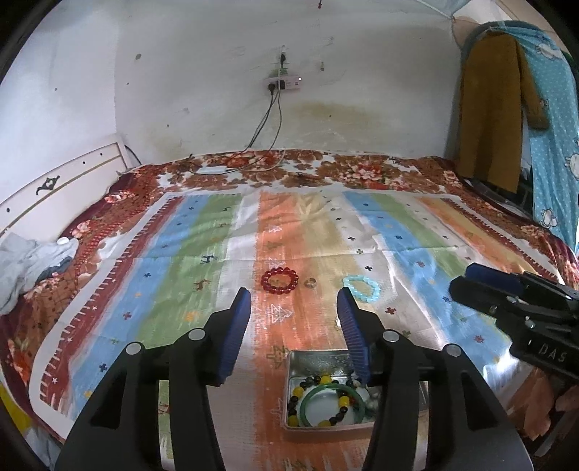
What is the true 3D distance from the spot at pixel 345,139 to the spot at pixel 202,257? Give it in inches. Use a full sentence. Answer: The spot at pixel 345,139 and the spot at pixel 202,257 sit about 39.9 in from each other.
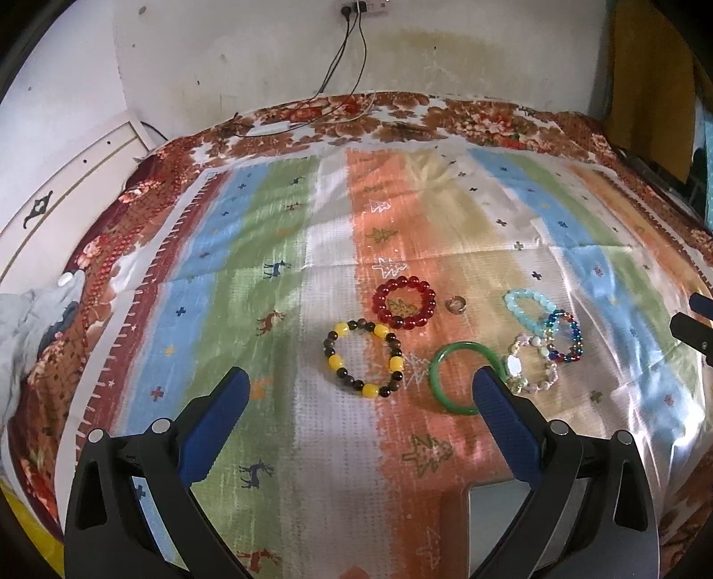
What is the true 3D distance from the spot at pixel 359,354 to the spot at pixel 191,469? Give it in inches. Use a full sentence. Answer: The spot at pixel 359,354 and the spot at pixel 191,469 sit about 8.1 in from each other.
